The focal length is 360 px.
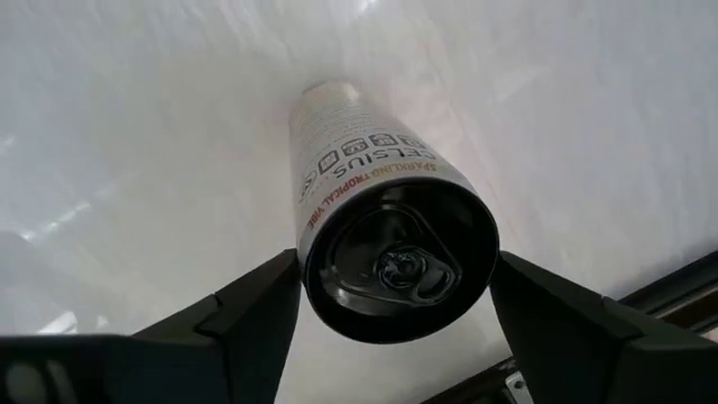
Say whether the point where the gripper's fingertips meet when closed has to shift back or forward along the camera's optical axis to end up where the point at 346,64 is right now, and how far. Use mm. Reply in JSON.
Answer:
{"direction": "forward", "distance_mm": 110}

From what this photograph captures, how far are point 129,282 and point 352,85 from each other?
0.692ft

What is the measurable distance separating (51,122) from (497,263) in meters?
0.259

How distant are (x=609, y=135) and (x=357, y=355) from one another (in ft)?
0.841

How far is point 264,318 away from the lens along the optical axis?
0.075 meters

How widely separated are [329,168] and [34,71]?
21.2cm

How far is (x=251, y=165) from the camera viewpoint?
9.32 inches

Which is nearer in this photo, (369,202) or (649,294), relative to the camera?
(369,202)

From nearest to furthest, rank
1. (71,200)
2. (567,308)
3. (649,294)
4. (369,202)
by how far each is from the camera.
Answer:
(567,308) < (369,202) < (71,200) < (649,294)

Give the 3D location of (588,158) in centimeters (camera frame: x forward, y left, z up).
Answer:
(25.9, -16.1, 3.2)

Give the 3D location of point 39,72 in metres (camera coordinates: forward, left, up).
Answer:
(0.203, 0.183, 0.074)

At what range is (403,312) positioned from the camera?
0.340 feet

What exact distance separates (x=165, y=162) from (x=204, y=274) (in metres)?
0.086

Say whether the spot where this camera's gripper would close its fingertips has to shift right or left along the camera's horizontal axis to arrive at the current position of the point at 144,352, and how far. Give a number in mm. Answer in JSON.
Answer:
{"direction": "left", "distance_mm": 36}

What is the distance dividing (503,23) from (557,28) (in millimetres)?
35

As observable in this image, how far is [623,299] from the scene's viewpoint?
0.310 metres

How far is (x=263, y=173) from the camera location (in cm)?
24.0

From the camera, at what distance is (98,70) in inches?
8.11

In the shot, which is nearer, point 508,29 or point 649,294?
point 508,29

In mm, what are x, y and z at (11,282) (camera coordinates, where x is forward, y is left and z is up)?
(251, 246, -55)

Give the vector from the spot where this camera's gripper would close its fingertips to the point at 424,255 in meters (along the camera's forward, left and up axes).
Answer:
(-0.011, -0.006, 0.005)

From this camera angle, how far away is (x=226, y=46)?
20.9cm

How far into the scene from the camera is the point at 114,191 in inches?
9.21

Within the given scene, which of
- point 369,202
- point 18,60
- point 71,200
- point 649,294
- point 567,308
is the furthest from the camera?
point 649,294

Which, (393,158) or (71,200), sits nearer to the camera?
(393,158)

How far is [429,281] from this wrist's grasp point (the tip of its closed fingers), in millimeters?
12

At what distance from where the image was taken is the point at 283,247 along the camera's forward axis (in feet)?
0.858
